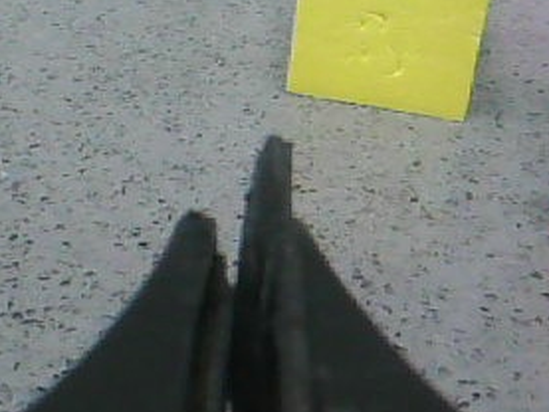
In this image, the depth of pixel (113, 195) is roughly 27 centimetres.
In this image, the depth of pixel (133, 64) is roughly 34 centimetres.
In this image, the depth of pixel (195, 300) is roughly 10 centimetres.
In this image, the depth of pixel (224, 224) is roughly 26 centimetres.
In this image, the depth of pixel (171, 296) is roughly 10 centimetres.
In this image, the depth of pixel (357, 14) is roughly 31 centimetres.
